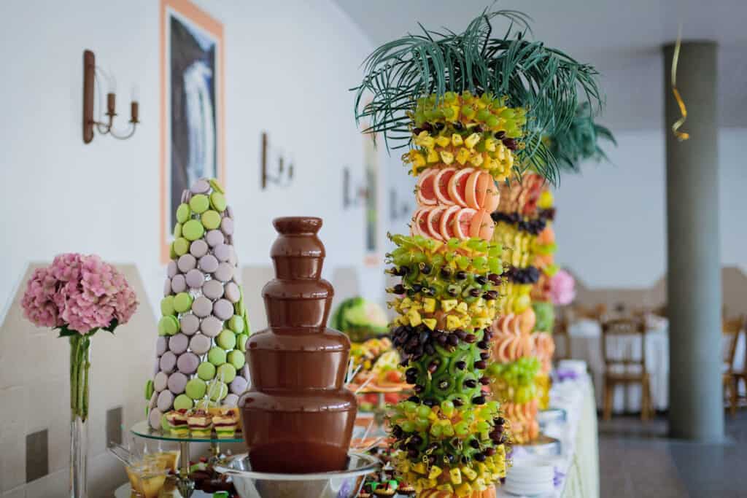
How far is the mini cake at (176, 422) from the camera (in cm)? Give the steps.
Endpoints: (177, 410), (177, 437)
True span ≈ 6.3 cm
Span in pixels = 437 - 410 = 27 px
Focal length ≈ 840 px
Distance from the camera = focal length * true span / span in pixels = 840 * 6.3 / 27 = 196.0 cm
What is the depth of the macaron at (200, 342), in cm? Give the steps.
Endpoints: (189, 344), (211, 344)
True span ≈ 5.5 cm
Span in pixels = 211 - 189 = 22 px
Distance from the camera = focal length * true span / span in pixels = 840 * 5.5 / 22 = 210.0 cm
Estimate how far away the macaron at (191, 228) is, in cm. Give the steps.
Endpoints: (181, 230), (204, 230)
True span ≈ 5.9 cm
Span in pixels = 204 - 181 = 23 px
Distance from the camera = focal length * true span / span in pixels = 840 * 5.9 / 23 = 215.5 cm
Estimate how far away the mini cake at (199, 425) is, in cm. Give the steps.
Endpoints: (199, 409), (199, 437)
True span ≈ 6.9 cm
Span in pixels = 437 - 409 = 28 px
Distance from the camera = focal length * true span / span in pixels = 840 * 6.9 / 28 = 207.0 cm
